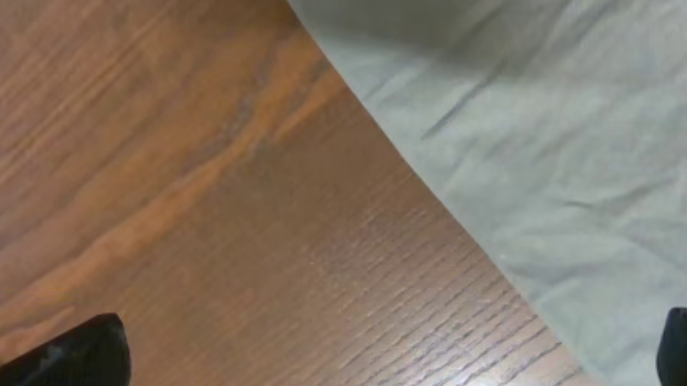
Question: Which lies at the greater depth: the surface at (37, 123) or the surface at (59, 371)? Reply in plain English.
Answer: That would be the surface at (37, 123).

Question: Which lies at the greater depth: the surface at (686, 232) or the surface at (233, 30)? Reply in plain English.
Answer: That would be the surface at (233, 30).

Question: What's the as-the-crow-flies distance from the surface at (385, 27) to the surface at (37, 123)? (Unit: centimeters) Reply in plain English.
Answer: roughly 19.0 cm

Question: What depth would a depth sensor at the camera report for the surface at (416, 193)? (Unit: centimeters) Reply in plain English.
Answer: Roughly 24.1 cm.

